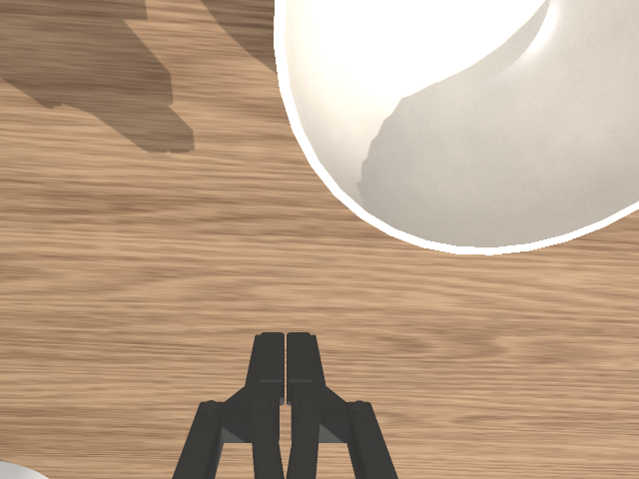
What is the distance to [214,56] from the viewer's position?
0.186 meters

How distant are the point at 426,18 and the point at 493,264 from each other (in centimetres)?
13.0

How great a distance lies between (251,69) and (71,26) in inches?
2.77

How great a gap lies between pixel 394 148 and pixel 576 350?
0.189 m

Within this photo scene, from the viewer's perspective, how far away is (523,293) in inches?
10.42

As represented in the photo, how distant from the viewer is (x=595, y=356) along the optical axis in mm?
295

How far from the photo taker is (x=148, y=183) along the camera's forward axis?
21.3cm

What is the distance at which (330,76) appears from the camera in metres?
0.171

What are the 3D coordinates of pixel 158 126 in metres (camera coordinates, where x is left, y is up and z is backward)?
(0.070, 0.049, -0.199)

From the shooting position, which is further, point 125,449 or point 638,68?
point 125,449

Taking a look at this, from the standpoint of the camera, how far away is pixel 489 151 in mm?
197

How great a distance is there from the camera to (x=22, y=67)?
0.182 metres

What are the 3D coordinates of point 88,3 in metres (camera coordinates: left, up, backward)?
(0.087, 0.089, -0.172)

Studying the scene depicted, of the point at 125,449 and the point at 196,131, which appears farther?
the point at 125,449

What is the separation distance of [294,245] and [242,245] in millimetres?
26

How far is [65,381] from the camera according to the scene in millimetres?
277
